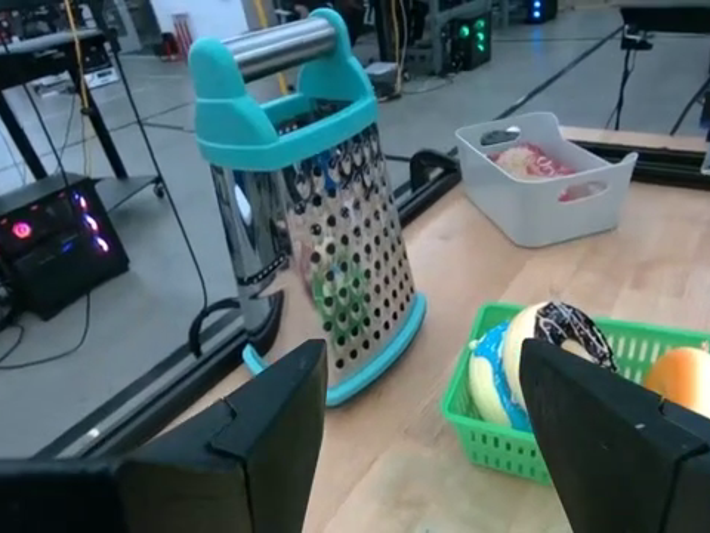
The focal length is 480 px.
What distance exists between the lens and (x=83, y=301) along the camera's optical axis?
2169mm

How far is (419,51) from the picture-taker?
4.500m

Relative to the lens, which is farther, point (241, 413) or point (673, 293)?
point (673, 293)

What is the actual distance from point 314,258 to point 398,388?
0.436ft

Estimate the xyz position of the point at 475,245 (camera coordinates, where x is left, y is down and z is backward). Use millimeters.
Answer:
(-134, -24, -527)

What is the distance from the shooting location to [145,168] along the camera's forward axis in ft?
11.443

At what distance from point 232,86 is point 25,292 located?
2.262 metres

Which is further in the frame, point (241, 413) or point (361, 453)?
point (361, 453)

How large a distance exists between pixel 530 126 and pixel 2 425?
5.993 ft

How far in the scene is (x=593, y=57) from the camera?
13.883 ft

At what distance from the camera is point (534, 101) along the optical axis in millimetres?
3434

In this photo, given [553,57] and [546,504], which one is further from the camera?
[553,57]

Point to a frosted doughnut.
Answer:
(524, 329)

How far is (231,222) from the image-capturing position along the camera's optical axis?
0.323m

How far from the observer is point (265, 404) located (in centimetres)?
7.4

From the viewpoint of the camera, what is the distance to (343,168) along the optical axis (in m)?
0.309

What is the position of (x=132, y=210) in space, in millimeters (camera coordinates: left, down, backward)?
(1347, -336, -2966)

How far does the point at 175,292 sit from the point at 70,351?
0.446 metres
